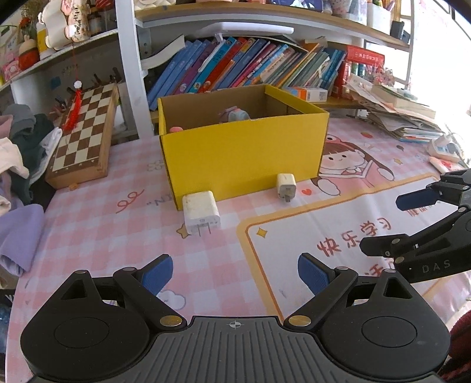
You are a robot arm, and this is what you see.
If you could just squeeze the large white charger at x=201, y=213 through an opening, would the yellow box at x=241, y=153 make it through that same opening?
Answer:
no
Which way should the wrist shift in the image, left or right, to go from hovering above the large white charger at x=201, y=213 to hovering above the small white charger at x=286, y=183?
Answer:
right
Scanned at equal distance, which of the yellow box at x=241, y=153 or the large white charger at x=201, y=213 would fill fewer pixels of a time-of-flight sensor's image?
Answer:
the large white charger
